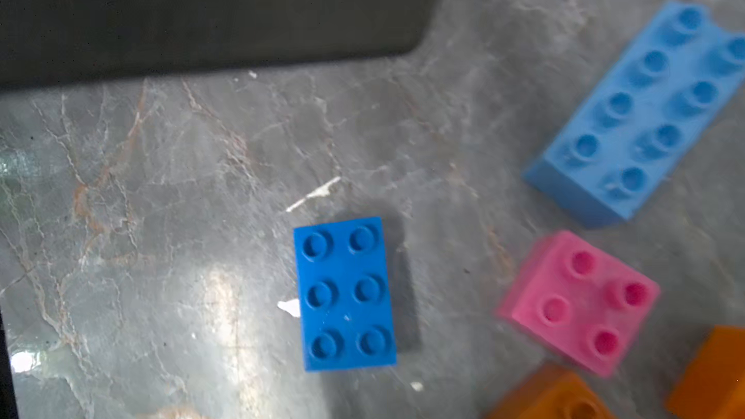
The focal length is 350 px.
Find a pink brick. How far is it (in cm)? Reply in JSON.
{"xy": [577, 300], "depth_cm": 10.9}
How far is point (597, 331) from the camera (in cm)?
10.3
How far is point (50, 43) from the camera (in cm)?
3.0
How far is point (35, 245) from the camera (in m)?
0.17
